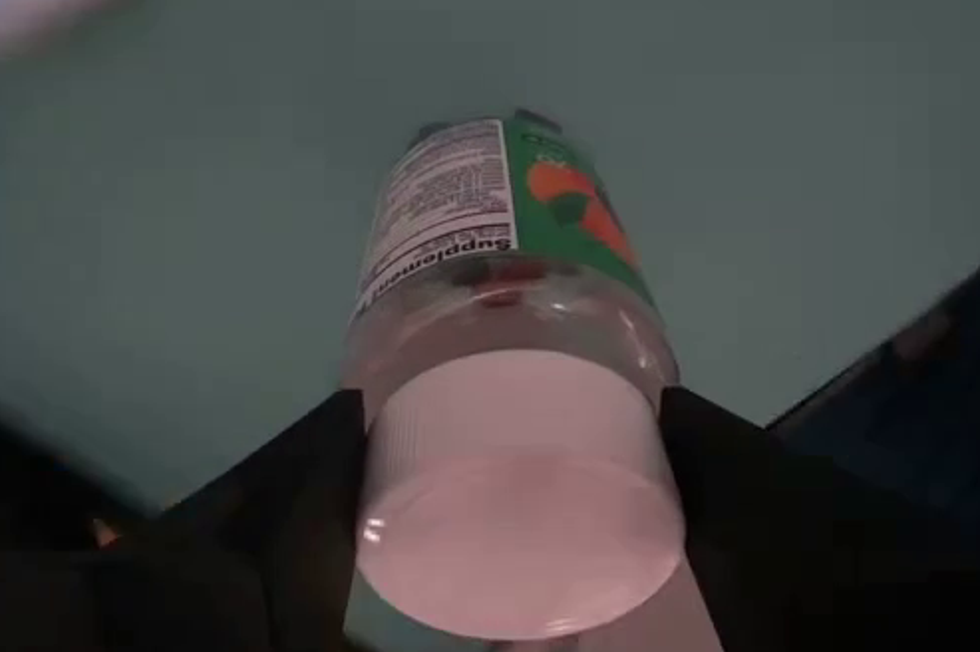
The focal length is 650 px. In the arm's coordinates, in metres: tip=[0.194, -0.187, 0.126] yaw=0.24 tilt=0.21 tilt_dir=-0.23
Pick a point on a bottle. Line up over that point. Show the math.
Bottle: at (511, 366)
Going straight down, the gripper lands at: (516, 421)
Gap right in the image ≈ -0.004 m
Gap up in the image ≈ 0.017 m
Image right, in the arm's axes = (cos(yaw), sin(yaw)) = (cos(0.24), sin(0.24)) = (0.971, 0.238)
Image up, in the arm's axes = (-sin(yaw), cos(yaw)) = (-0.238, 0.971)
Move = gap right · image right + gap up · image up = -0.004 · (0.971, 0.238) + 0.017 · (-0.238, 0.971) = (-0.008, 0.016) m
Goal = tip + move = (0.194, -0.187) + (-0.008, 0.016) = (0.186, -0.171) m
Distance to move = √((-0.008)² + 0.016²) = 0.018 m
Lined up before the move (within 0.02 m)? 0.018 < 0.02, so yes
